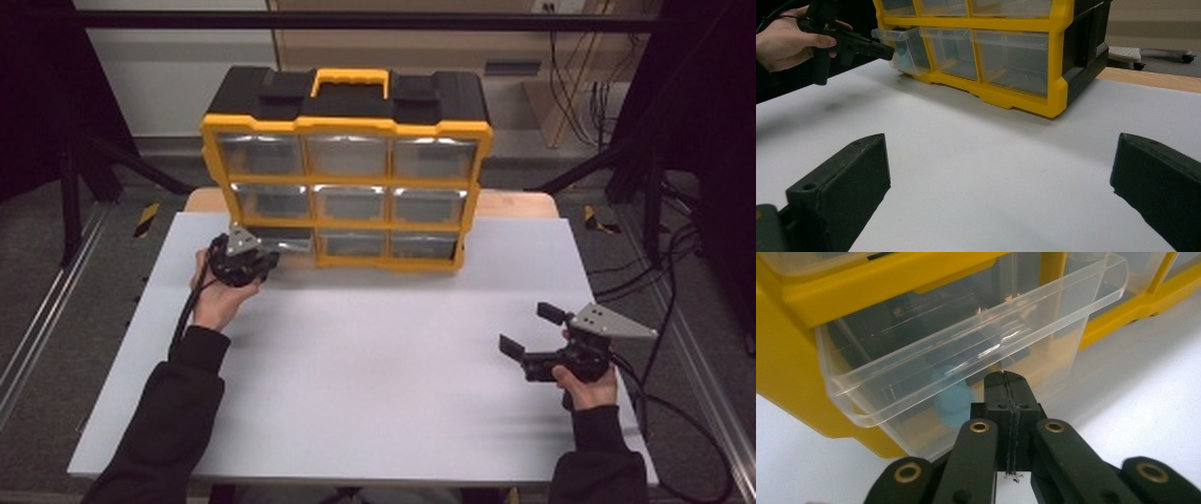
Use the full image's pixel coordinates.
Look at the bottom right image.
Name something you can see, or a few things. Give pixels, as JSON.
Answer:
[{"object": "drawer", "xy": [966, 350]}]

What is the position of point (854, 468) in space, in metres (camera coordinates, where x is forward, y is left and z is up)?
(0.157, 0.086, -0.063)

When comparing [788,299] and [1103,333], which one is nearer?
[788,299]

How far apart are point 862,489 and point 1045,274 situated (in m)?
0.18

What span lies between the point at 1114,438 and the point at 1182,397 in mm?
65

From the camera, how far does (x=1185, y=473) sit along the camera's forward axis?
134 mm

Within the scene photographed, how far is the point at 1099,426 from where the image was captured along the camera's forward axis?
0.516 feet

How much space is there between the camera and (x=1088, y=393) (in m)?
0.17

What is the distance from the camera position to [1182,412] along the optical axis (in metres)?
0.16

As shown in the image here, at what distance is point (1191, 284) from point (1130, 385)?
123 millimetres

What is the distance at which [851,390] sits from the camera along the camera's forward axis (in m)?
0.08

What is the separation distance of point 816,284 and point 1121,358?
21.1 centimetres

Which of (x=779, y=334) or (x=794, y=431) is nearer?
(x=779, y=334)

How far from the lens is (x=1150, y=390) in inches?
6.71

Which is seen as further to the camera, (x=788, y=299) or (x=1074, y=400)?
(x=1074, y=400)

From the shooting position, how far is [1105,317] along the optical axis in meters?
0.19

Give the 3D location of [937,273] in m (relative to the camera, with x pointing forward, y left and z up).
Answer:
(0.086, 0.016, 0.040)

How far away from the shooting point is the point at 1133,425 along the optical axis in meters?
0.15
